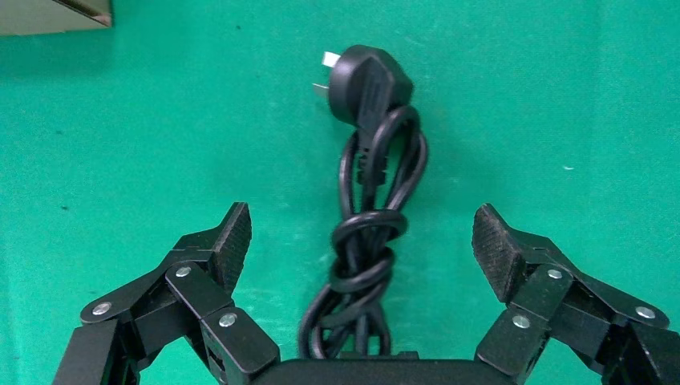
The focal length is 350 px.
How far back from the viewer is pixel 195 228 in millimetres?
203

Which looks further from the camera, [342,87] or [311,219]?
[311,219]

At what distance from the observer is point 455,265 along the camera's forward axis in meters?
0.20

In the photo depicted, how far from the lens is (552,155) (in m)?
0.18

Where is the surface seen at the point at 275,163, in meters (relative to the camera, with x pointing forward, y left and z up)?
(0.195, 0.036, 0.019)

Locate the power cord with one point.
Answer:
(365, 241)

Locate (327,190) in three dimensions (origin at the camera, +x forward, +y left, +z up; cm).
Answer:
(19.4, 0.7, 0.3)

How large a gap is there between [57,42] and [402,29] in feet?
0.63

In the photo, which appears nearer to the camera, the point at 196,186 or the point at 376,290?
the point at 376,290

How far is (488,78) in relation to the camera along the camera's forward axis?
18.0cm

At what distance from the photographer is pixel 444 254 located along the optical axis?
0.20m

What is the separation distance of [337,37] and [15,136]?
7.81 inches

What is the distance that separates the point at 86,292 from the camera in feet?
0.71

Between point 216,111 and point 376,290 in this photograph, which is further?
point 216,111

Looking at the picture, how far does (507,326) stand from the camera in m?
0.08

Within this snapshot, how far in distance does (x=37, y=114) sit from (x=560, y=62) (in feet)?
0.95

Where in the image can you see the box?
(57, 12)

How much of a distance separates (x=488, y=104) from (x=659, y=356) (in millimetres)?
133

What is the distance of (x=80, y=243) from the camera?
21.1 cm

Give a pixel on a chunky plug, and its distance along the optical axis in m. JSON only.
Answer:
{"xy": [365, 80], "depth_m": 0.148}
